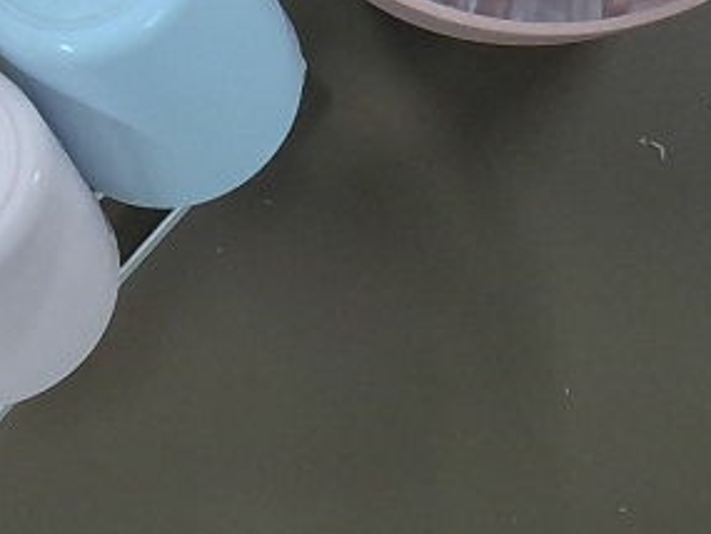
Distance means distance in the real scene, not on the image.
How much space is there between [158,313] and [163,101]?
14.4 centimetres

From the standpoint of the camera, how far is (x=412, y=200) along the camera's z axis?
0.413m

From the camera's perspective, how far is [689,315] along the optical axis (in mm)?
414

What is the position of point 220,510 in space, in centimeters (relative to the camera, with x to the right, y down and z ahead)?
(-4.7, 8.4, 39.9)

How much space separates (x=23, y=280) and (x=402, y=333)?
0.570 ft

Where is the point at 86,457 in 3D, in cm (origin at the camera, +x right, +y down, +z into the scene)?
(-9.3, 6.6, 39.8)

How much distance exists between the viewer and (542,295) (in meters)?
0.412

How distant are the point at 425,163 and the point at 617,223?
2.81 inches

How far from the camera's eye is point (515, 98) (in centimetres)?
41.8

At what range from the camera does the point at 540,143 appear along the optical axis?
0.417 m

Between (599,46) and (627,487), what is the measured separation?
0.157m

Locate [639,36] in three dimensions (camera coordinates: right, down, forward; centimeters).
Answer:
(10.2, -8.3, 42.3)

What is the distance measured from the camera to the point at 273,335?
0.405 m

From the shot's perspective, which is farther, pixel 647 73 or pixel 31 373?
pixel 647 73

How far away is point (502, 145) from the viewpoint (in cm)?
41.6

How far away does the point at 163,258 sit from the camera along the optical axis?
40.6 cm

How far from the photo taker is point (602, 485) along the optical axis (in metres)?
0.406

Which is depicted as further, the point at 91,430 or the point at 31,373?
the point at 91,430

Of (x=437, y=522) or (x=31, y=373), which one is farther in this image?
(x=437, y=522)

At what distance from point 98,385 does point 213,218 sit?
0.071 meters

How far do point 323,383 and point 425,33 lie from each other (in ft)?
0.426
